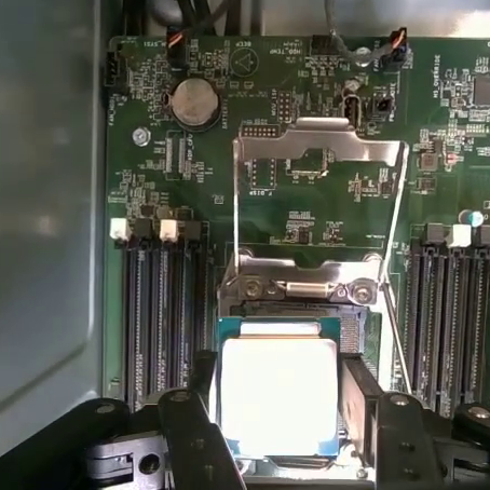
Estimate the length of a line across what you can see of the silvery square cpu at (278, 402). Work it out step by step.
Real size ≈ 4.7 cm
Opposite edges: (278, 321), (278, 454)
Size in the image = 454 - 321 = 133 px
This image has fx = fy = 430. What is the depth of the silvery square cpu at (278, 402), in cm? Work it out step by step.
Depth = focal length × real size / size in the image = 430 × 4.7 / 133 = 15.2 cm
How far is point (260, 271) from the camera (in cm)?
18.2
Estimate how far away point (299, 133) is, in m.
0.147
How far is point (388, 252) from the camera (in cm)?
17.8
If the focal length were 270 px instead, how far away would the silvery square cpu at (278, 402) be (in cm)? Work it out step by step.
Depth = focal length × real size / size in the image = 270 × 4.7 / 133 = 9.5 cm
